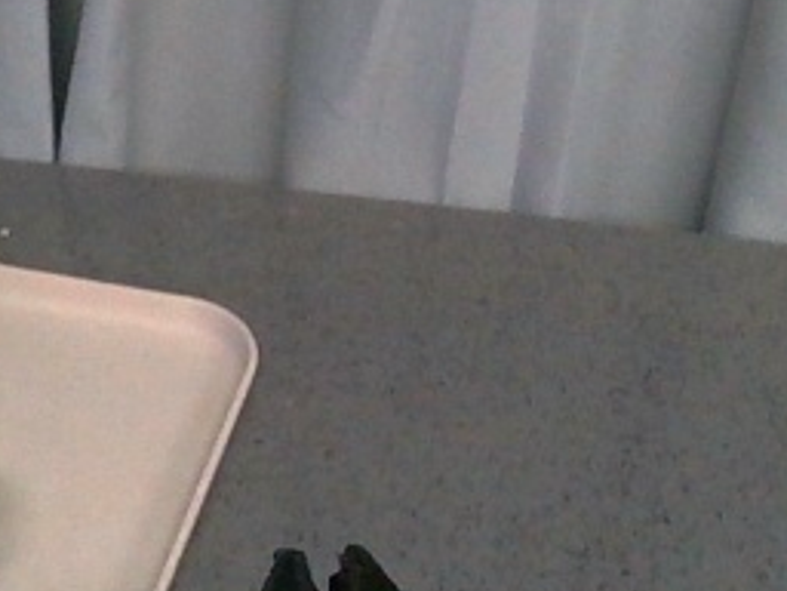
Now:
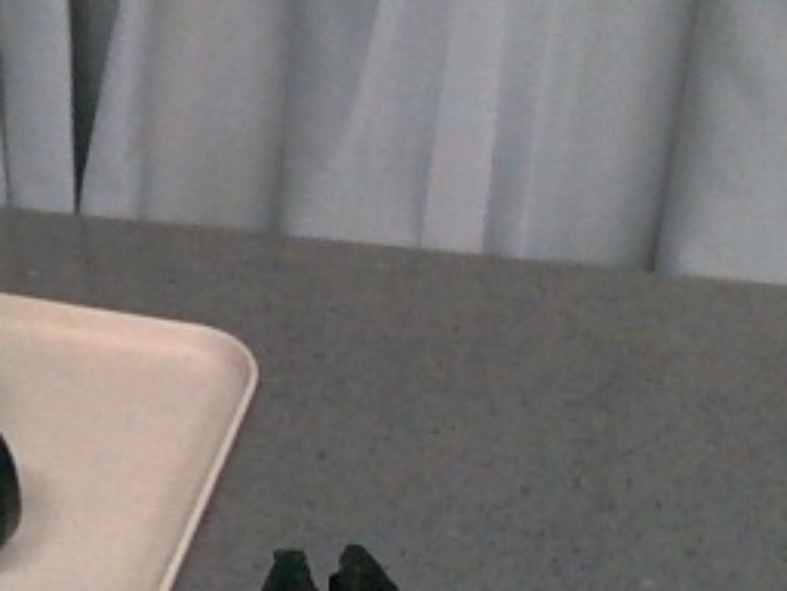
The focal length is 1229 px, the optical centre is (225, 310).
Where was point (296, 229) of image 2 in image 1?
[302, 181]
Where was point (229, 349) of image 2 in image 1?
[224, 326]
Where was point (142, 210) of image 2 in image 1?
[129, 159]
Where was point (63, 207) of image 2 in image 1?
[39, 155]
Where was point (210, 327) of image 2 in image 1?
[204, 300]
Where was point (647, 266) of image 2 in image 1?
[696, 225]
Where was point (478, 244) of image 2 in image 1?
[507, 200]
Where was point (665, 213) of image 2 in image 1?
[719, 169]
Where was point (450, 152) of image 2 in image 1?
[478, 98]
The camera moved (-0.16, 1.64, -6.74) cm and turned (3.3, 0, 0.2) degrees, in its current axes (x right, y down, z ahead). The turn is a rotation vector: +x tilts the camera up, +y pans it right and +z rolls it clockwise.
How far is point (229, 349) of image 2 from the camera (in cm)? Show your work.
Match in image 1: (224, 326)
Lens distortion: small
Corrected for the turn = (224, 326) rotated by (-3.3, 0, -0.2) degrees = (224, 397)
Parallax in y = 397 - 349 = 48 px
Pixels from centre = 397 - 310 = 87 px
Depth = (focal length * move down - pixels from centre * move ahead) / parallax = (1229 * 1.64 - 87 * (-6.74)) / 48 = (2015.56 - (-586.38)) / 48 = 2601.94 / 48 = 54.2 cm
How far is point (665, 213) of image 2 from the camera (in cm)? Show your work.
Match in image 1: (719, 169)
Lens distortion: small
Corrected for the turn = (719, 169) rotated by (-3.3, 0, -0.2) degrees = (716, 239)
Parallax in x = 716 - 665 = 51 px
Pixels from centre = 716 - 225 = 491 px
Depth = (focal length * move right - pixels from centre * move ahead) / parallax = (1229 * (-0.16) - 491 * (-6.74)) / 51 = (-196.64 - (-3309.34)) / 51 = 3112.7 / 51 = 61.0 cm
